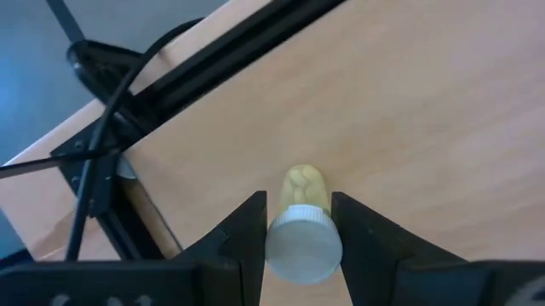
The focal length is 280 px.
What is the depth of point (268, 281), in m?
0.175
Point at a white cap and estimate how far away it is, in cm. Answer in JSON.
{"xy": [303, 245], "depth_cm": 8.7}
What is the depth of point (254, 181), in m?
0.162
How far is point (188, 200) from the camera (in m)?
0.173
